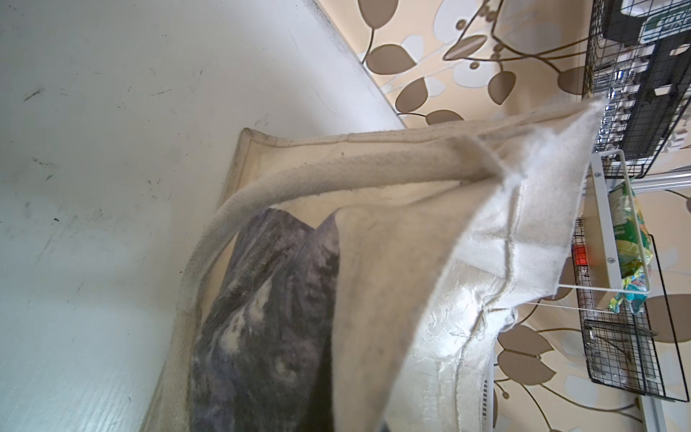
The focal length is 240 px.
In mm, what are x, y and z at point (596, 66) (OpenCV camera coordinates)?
(303, -169, 288)

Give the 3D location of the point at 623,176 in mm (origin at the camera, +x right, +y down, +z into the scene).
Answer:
(437, -58, 376)

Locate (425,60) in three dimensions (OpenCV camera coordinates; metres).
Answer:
(0.164, -0.297, 0.491)

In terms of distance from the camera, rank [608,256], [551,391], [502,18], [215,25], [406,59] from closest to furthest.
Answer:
[215,25], [608,256], [502,18], [406,59], [551,391]

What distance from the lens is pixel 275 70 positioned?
329 millimetres

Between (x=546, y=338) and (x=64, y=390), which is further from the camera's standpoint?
(x=546, y=338)

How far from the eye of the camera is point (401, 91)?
566 millimetres

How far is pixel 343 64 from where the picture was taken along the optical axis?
44.5 cm

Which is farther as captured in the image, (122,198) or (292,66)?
(292,66)

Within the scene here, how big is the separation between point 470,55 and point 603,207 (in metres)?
0.332

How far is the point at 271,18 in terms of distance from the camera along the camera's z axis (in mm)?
332

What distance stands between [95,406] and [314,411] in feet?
0.710

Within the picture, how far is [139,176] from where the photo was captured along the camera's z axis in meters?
0.211

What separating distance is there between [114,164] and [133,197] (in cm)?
2.8

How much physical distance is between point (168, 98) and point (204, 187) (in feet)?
0.276

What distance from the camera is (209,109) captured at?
0.851 feet

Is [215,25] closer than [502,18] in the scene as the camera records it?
Yes

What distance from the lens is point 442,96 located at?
1.836ft

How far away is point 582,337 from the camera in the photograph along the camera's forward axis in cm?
58.2

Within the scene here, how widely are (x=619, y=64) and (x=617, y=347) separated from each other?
623mm

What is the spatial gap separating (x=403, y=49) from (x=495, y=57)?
0.572ft

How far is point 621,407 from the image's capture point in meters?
0.562

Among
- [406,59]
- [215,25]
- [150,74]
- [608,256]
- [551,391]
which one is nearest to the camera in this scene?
[150,74]
